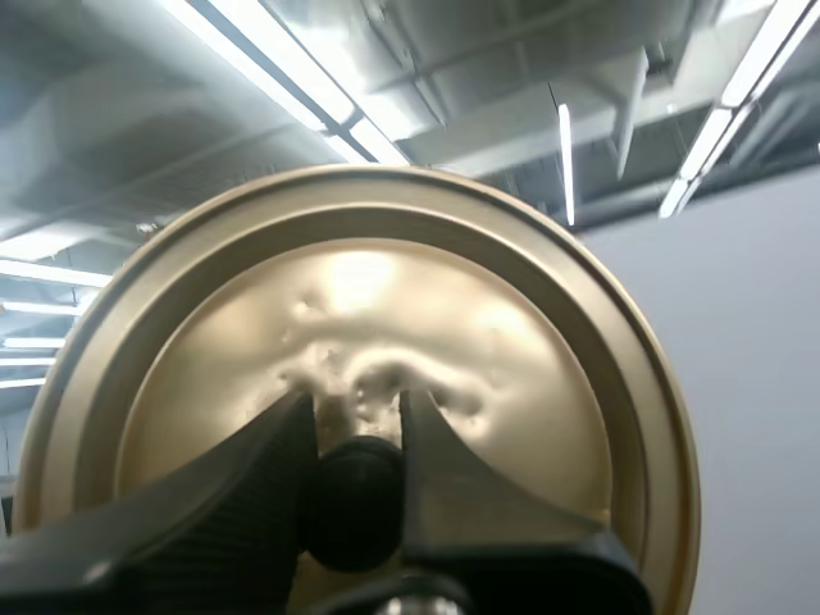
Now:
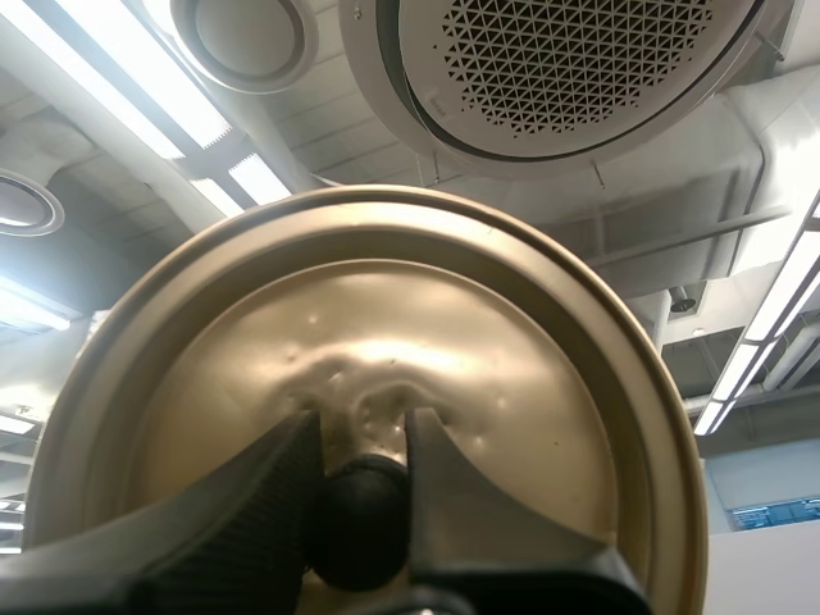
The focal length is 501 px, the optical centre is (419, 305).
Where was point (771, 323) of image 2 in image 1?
[749, 86]
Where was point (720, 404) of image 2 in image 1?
[686, 183]
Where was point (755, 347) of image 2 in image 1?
[728, 115]
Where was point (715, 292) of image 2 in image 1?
[696, 51]
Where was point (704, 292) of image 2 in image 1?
[684, 51]
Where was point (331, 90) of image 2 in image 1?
out of view
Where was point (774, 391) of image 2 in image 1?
[740, 169]
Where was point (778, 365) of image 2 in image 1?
[747, 140]
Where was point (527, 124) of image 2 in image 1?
out of view
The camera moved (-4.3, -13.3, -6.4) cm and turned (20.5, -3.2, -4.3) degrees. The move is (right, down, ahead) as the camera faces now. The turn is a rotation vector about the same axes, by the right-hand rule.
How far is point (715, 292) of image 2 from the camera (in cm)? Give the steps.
In image 1: (696, 51)
Lens distortion: small
With the camera's turn undone = (696, 51) rotated by (-20.5, 3.2, 4.3) degrees = (715, 265)
Shift in y = 265 - 292 = -27 px
Pixels from centre = 265 - 305 = -40 px
Depth = (focal length * move down - pixels from centre * move ahead) / shift = (501 * (-13.3) - (-40) * (-6.4)) / (-27) = (-6663.3 - 256) / (-27) = -6919.3 / (-27) = 256.3 cm
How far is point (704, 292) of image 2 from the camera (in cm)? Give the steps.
In image 1: (684, 51)
Lens distortion: small
With the camera's turn undone = (684, 51) rotated by (-20.5, 3.2, 4.3) degrees = (703, 264)
Shift in y = 264 - 292 = -28 px
Pixels from centre = 264 - 305 = -41 px
Depth = (focal length * move down - pixels from centre * move ahead) / shift = (501 * (-13.3) - (-41) * (-6.4)) / (-28) = (-6663.3 - 262.4) / (-28) = -6925.7 / (-28) = 247.3 cm
